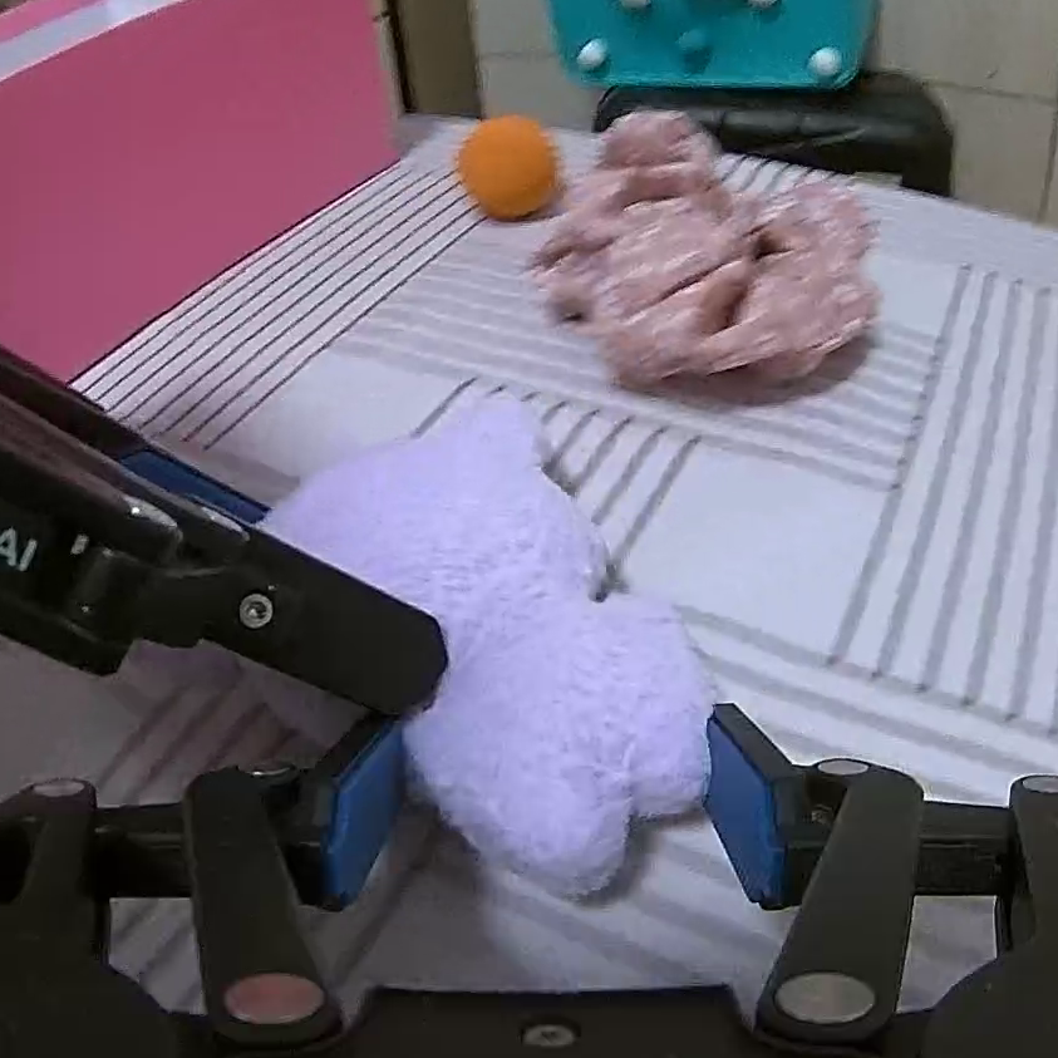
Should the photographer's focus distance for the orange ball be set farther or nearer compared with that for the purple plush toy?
farther

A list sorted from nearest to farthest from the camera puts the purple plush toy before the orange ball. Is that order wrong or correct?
correct

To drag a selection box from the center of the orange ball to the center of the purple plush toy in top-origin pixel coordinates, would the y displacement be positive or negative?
positive

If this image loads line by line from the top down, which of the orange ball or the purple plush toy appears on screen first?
the orange ball

